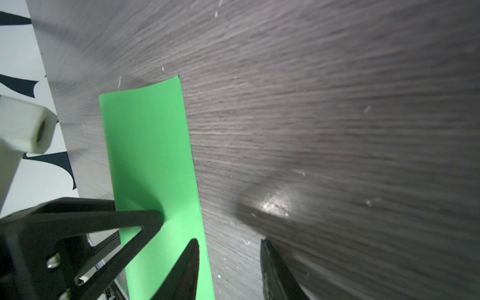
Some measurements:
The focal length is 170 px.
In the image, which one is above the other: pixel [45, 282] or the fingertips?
the fingertips
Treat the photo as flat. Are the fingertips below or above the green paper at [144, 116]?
below
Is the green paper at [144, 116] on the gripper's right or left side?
left
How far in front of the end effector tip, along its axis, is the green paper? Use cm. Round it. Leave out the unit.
7
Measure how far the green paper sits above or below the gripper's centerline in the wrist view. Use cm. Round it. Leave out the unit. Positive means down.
-5
